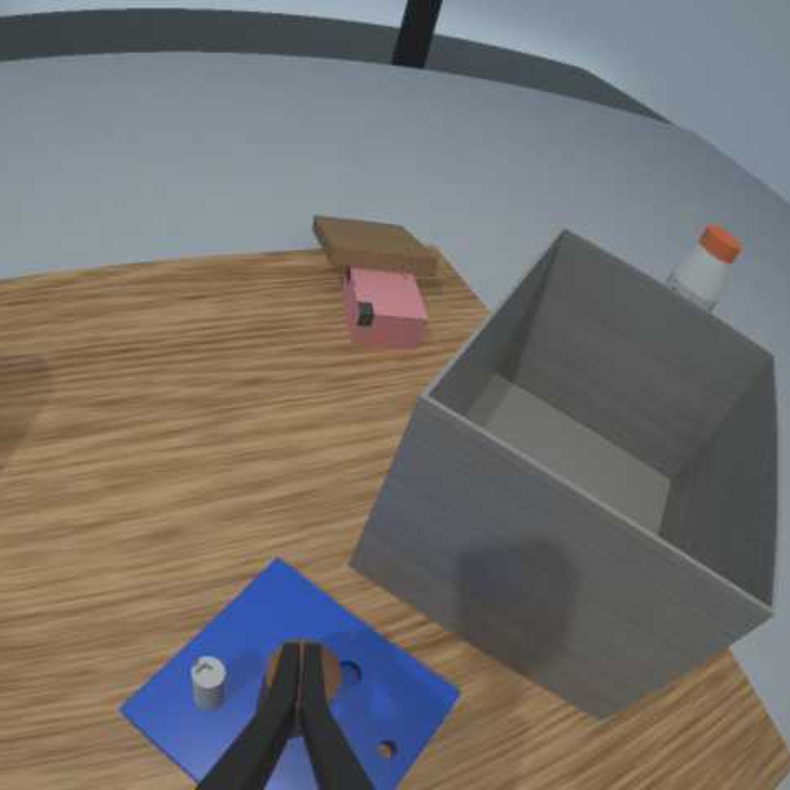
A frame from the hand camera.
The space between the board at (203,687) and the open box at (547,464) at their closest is 2.1 centimeters.
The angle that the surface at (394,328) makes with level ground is 90 deg.
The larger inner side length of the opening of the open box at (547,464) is 16.5 centimeters.
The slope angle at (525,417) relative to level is 0 deg.
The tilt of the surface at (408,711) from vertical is 90 deg.
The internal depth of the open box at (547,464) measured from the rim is 10.5 centimeters.
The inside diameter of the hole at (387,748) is 0.7 centimeters.
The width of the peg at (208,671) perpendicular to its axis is 1.1 centimeters.
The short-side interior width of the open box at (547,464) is 12.9 centimeters.
